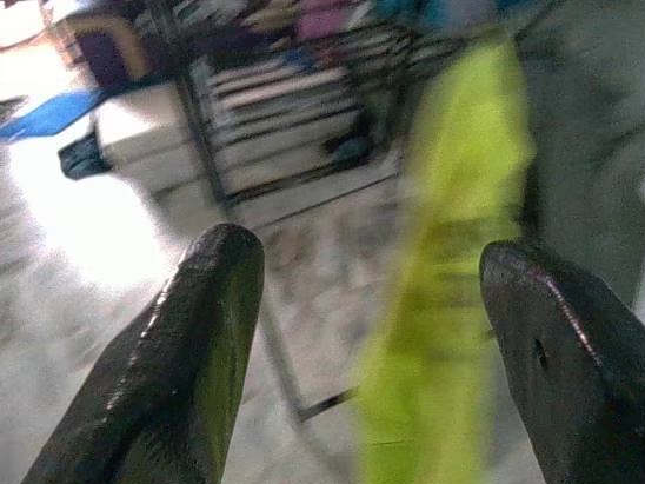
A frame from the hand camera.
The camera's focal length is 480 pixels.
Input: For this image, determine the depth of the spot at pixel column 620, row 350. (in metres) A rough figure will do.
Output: Around 0.06 m.
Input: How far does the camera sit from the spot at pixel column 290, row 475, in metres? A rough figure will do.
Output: Depth: 0.83 m.
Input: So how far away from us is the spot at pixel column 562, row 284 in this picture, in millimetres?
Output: Around 71 mm.
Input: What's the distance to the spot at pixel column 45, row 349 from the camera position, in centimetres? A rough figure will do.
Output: Roughly 107 cm.
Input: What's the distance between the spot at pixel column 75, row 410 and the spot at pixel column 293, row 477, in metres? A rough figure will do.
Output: About 0.85 m.
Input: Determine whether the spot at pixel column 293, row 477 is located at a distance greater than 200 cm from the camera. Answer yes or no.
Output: No
